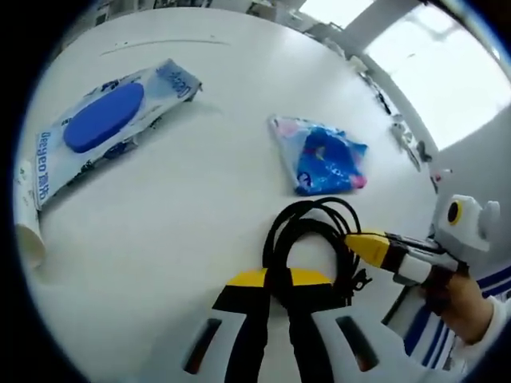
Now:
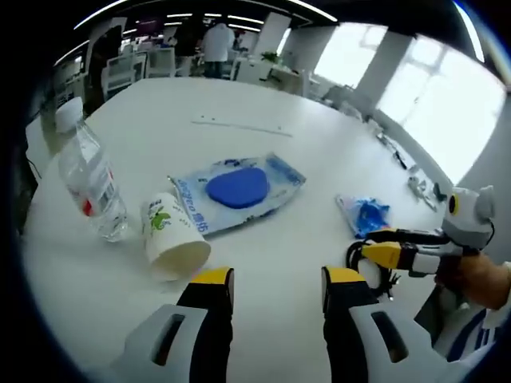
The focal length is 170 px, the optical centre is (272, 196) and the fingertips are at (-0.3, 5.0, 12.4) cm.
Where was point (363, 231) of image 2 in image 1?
[315, 182]
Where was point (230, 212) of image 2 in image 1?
[75, 159]
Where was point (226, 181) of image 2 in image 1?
[88, 113]
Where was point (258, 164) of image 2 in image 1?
[142, 78]
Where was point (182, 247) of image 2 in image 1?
out of view
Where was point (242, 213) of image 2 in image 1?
[84, 157]
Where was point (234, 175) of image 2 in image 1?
[101, 102]
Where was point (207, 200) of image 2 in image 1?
[59, 150]
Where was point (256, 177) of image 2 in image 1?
[128, 96]
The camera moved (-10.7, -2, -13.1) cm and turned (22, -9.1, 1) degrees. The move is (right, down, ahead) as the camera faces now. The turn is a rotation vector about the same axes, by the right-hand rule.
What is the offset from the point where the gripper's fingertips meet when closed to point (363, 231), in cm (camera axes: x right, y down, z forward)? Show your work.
Match in image 1: (315, 182)
Lens distortion: too large to triangulate
Depth by eye ~ 29.6 cm
Right of the camera ~ 18.1 cm
Down from the camera ~ 6.9 cm
From the fingertips = (right, down, depth) - fingertips = (18.1, 6.9, 29.6) - (-0.3, 5.0, 12.4) = (18.4, 1.9, 17.2) cm
Would closing now pinch that exact spot? no
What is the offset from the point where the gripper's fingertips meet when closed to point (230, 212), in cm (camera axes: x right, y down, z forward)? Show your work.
Match in image 1: (75, 159)
Lens distortion: too large to triangulate
Depth by eye ~ 23.2 cm
Right of the camera = (x - centre x) * depth / focal length = (230 - 272) * 23.2 / 170 = -5.7 cm
Down from the camera = (y - centre y) * depth / focal length = (212 - 196) * 23.2 / 170 = 2.2 cm
From the fingertips = (right, down, depth) - fingertips = (-5.7, 2.2, 23.2) - (-0.3, 5.0, 12.4) = (-5.4, -2.8, 10.8) cm
Would closing now pinch that exact spot? no
